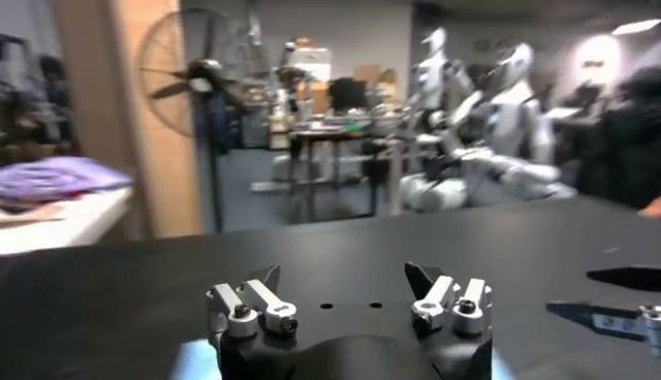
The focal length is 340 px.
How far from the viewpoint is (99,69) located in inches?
52.18

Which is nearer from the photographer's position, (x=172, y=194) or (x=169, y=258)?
(x=169, y=258)

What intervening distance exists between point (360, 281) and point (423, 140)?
1.417 m

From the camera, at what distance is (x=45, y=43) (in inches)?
208.61

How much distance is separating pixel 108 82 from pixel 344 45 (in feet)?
23.109

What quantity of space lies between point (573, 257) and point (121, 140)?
5.062 ft

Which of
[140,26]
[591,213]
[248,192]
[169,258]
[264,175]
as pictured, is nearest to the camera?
[169,258]

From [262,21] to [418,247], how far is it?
7.875 meters

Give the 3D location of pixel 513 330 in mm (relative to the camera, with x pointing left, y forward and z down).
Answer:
(-204, 376, 155)

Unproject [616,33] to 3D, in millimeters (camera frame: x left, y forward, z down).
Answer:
(-5958, 7046, -3304)

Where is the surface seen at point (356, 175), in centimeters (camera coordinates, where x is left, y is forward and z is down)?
(-31.3, 419.7, -20.5)

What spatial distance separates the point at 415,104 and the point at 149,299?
119.33 inches

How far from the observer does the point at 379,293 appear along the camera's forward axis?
1.460 ft

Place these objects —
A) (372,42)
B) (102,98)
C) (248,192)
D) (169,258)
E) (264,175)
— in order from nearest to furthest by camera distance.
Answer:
(169,258), (102,98), (248,192), (264,175), (372,42)

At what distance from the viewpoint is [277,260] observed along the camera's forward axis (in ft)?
1.739

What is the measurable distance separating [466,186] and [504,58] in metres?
1.550

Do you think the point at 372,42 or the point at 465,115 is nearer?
the point at 465,115

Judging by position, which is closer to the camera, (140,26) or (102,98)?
(102,98)

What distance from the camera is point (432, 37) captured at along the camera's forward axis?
8.950 feet

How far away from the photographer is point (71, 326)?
1.247 feet

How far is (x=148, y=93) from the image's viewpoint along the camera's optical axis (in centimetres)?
142.5

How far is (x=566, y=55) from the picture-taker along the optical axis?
7240 millimetres

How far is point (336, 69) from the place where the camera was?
776.2cm
